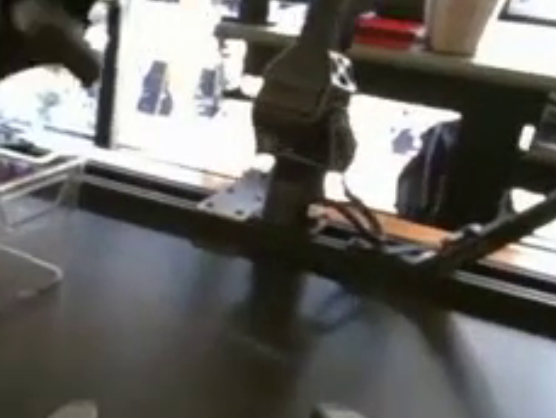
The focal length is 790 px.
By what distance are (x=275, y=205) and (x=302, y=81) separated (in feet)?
0.381

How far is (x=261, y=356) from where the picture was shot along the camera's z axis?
58.3 centimetres

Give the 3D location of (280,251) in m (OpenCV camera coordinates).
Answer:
(-0.001, 0.041, 0.758)

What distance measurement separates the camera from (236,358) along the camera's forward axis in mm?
572

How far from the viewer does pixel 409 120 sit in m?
1.243

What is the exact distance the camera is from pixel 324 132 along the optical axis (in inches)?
28.23

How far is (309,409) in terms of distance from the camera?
0.527 metres

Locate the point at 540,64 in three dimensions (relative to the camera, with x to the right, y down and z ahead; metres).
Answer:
(0.306, -0.170, 1.063)

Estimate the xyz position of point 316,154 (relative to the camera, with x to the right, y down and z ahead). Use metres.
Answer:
(0.030, -0.046, 0.720)

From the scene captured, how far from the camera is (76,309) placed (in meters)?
0.593

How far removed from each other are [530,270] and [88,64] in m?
0.458

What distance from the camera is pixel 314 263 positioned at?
2.464 ft

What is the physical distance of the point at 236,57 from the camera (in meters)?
1.116

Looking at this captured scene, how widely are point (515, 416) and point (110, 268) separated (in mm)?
339

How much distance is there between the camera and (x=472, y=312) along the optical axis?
72.3cm
